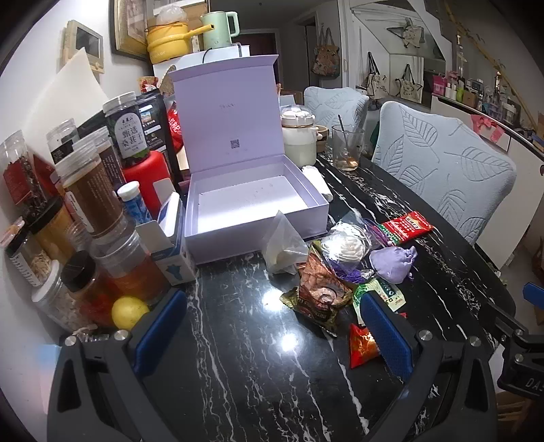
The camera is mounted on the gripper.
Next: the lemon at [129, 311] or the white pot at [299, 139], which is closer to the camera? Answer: The lemon
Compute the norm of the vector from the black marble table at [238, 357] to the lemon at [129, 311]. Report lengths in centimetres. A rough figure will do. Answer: ~14 centimetres
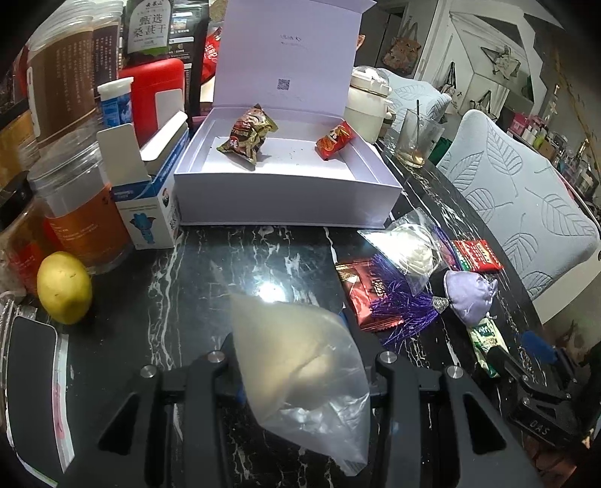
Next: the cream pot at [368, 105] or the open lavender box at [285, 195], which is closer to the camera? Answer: The open lavender box
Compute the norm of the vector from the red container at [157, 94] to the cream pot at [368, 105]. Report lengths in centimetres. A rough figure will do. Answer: ~33 centimetres
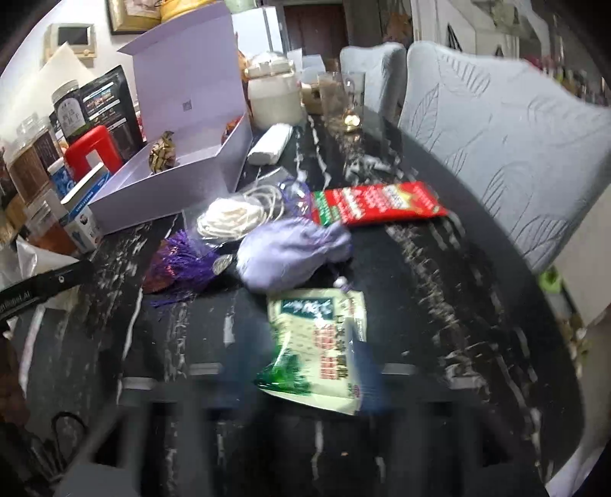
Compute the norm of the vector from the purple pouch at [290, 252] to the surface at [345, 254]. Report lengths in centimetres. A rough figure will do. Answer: ~4 centimetres
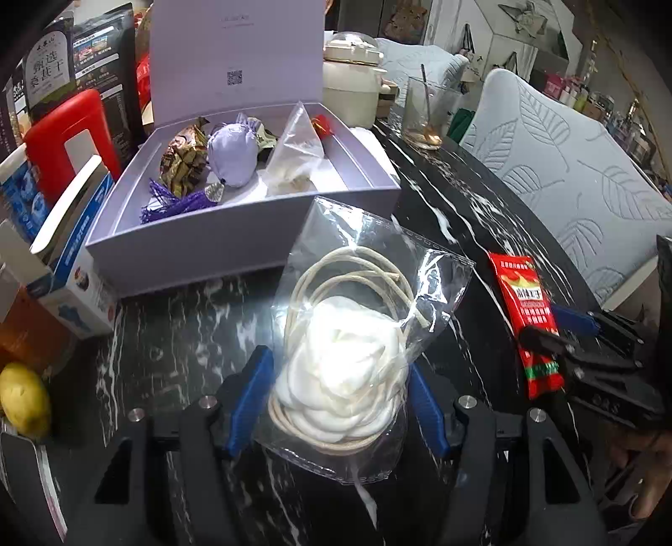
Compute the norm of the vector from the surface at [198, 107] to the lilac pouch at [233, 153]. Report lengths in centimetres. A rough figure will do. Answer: ~13 centimetres
